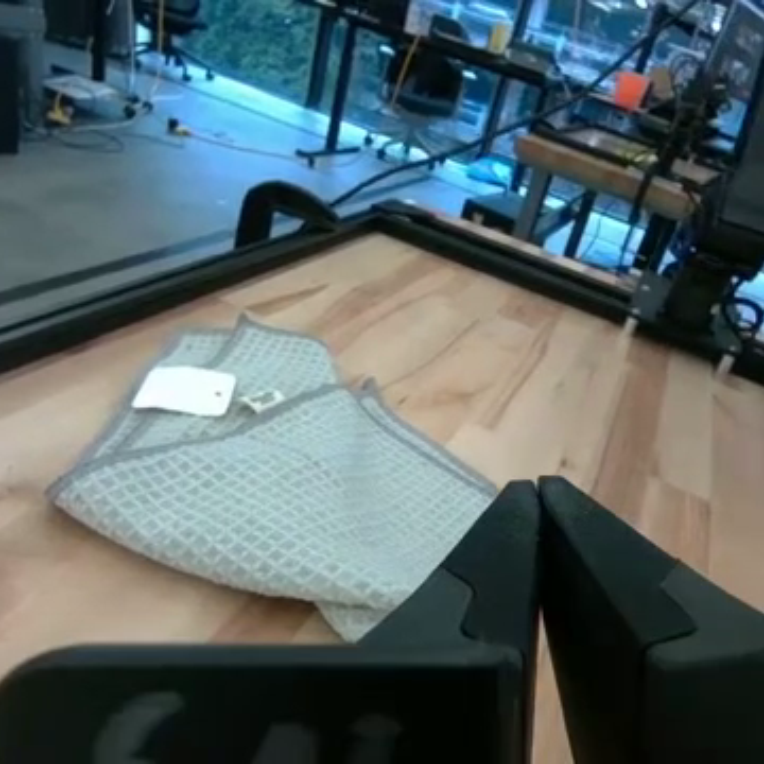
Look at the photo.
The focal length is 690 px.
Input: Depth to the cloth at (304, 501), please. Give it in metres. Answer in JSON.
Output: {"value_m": 0.317}
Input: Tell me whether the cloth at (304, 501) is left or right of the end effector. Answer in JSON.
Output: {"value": "left"}
